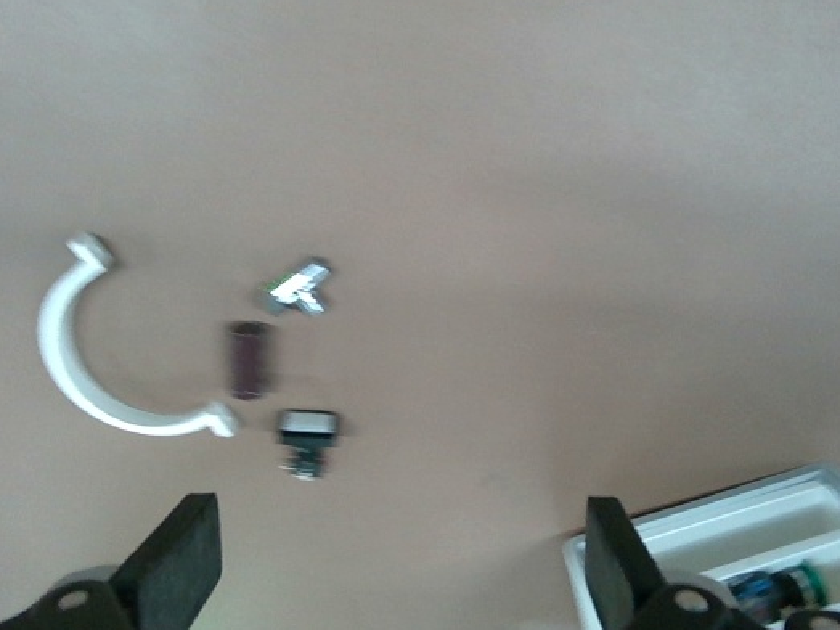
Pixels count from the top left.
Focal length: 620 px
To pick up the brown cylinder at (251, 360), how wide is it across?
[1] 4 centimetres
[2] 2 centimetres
1

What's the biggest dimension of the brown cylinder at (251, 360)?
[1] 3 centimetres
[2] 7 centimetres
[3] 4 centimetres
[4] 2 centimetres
2

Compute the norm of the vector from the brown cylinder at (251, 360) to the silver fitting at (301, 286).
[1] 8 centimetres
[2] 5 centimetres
1

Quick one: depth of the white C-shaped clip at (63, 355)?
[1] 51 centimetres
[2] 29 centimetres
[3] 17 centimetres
1

